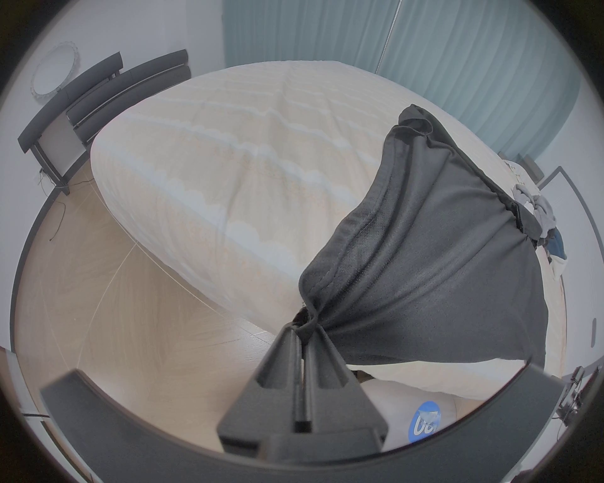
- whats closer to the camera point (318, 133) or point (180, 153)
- Point (180, 153) sits closer.
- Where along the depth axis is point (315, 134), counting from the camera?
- That's 168 mm.
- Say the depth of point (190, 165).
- I'd estimate 125 mm.
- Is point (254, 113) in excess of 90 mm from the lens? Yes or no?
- Yes.
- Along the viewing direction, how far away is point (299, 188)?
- Its depth is about 126 mm.
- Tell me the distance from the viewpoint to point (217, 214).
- The depth is 111 mm.
